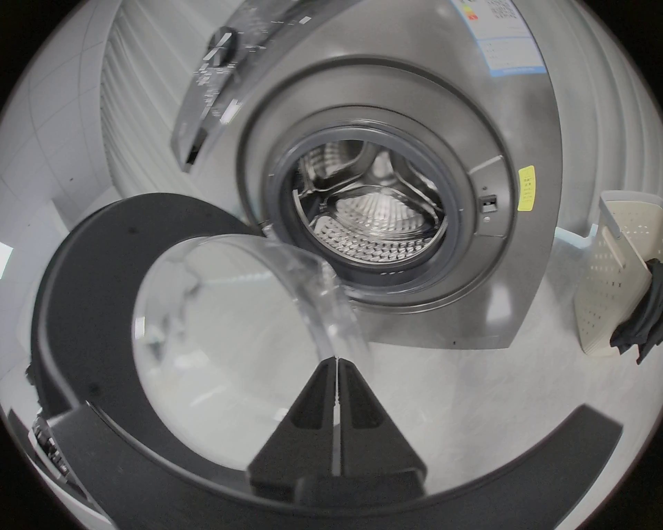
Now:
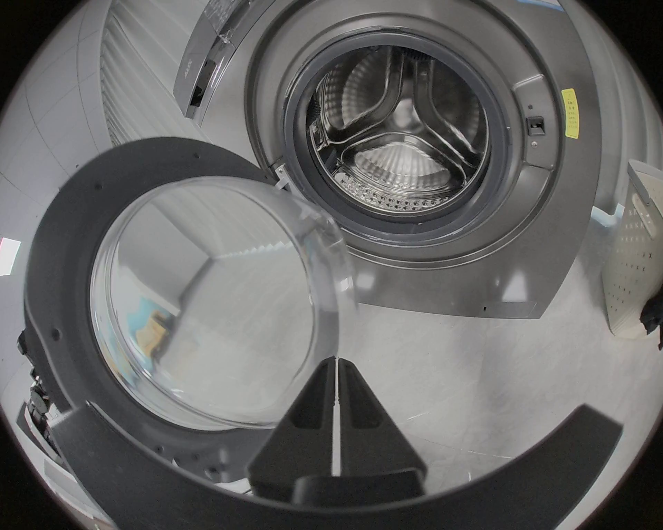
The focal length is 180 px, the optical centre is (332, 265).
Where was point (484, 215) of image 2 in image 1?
[444, 273]
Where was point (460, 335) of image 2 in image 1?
[434, 365]
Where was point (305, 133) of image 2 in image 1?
[289, 196]
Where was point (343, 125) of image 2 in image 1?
[326, 175]
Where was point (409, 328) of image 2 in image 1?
[388, 360]
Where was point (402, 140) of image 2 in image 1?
[378, 191]
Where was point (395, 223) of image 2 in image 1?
[370, 273]
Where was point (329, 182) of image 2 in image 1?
[310, 237]
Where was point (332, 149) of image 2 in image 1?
[316, 196]
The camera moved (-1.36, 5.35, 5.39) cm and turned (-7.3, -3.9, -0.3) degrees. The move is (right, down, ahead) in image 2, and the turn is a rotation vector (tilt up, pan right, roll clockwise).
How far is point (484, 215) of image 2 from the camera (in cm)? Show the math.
Same point in image 1: (444, 273)
Lens distortion: too large to triangulate
Estimated depth ≈ 20.7 cm
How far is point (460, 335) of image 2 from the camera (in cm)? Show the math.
Same point in image 1: (434, 365)
Lens distortion: too large to triangulate
Estimated depth ≈ 41.3 cm
